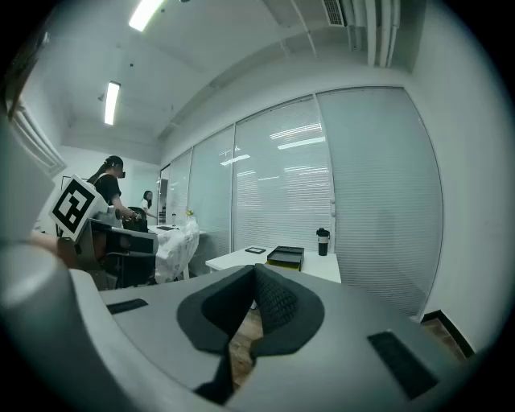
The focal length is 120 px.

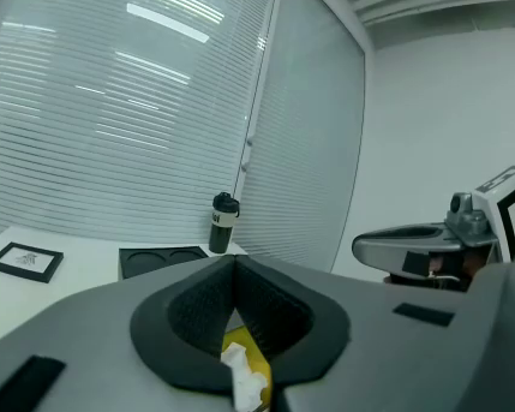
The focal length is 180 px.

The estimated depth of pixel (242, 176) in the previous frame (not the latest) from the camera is 1.39 m.
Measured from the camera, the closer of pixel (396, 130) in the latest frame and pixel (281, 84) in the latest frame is pixel (281, 84) in the latest frame.
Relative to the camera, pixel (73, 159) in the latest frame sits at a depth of 0.34 m.
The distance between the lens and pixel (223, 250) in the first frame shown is 1.45 m.
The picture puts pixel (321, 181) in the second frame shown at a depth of 1.06 m.
